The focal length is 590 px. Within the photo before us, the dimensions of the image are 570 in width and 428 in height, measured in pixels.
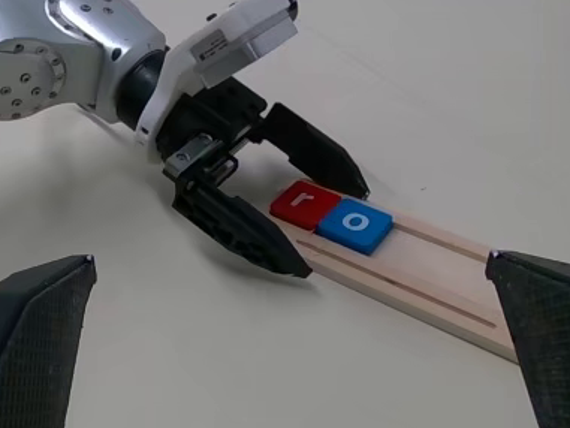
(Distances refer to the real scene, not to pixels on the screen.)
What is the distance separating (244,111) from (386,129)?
13.2 cm

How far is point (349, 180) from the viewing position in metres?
0.347

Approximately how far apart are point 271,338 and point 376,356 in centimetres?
4.8

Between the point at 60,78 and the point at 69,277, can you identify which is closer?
the point at 69,277

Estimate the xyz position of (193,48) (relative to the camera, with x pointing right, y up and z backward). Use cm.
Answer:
(-4.3, 7.7, -27.4)

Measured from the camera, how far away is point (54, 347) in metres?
0.079

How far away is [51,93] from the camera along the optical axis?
1.047 feet

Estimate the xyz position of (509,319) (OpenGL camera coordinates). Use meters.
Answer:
(0.037, -0.018, -0.102)

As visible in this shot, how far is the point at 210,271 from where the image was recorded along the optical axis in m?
0.305

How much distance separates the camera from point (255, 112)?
327 millimetres

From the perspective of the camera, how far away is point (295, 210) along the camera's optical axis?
33.3 centimetres

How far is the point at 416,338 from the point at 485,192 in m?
0.126

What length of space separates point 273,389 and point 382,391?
0.046 m

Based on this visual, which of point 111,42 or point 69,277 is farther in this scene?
point 111,42

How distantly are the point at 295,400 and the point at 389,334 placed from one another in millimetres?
58

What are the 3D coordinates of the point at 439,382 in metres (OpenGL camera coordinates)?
(0.066, -0.073, -0.259)

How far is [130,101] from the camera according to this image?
0.320 meters

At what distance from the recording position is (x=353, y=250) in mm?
315

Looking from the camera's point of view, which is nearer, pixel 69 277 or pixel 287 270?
pixel 69 277

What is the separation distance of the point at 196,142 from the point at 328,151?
0.271ft

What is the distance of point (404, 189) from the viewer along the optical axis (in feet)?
1.188
